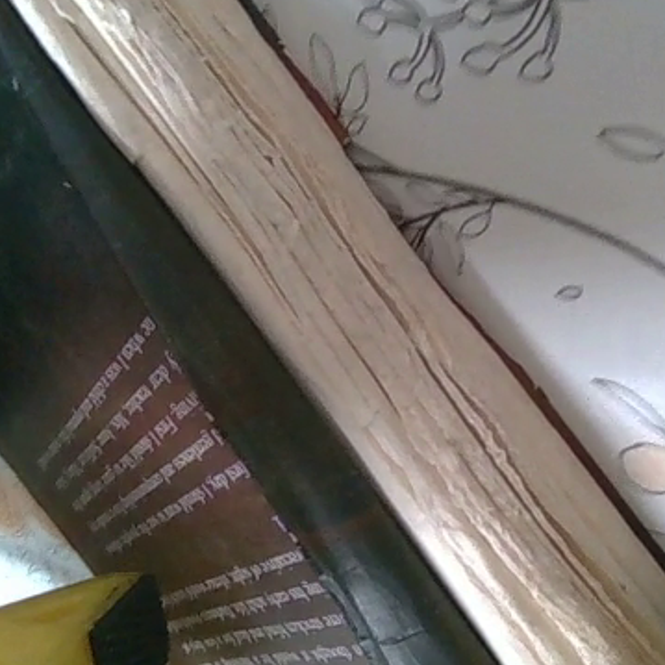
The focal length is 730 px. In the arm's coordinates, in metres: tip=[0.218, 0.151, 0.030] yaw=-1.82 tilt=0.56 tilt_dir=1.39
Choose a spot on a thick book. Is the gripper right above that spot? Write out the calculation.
Thick book: at (63, 304)
Where the gripper would land: (439, 585)
Error right in the picture: about -0.070 m
Error up in the picture: about 0.025 m
Picture right, in the arm's axes = (cos(yaw), sin(yaw)) = (cos(-1.82), sin(-1.82)) = (-0.247, -0.969)
Picture up, in the arm's axes = (-sin(yaw), cos(yaw)) = (0.969, -0.247)
Move = error right * picture right + error up * picture up = -0.070 * (-0.247, -0.969) + 0.025 * (0.969, -0.247) = (0.042, 0.062) m
New position = tip + move = (0.218, 0.151) + (0.042, 0.062) = (0.260, 0.213) m
Distance to move = sqrt(0.042^2 + 0.062^2) = 0.075 m
Lined up (within 0.02 m)? 0.075 >= 0.02, so no
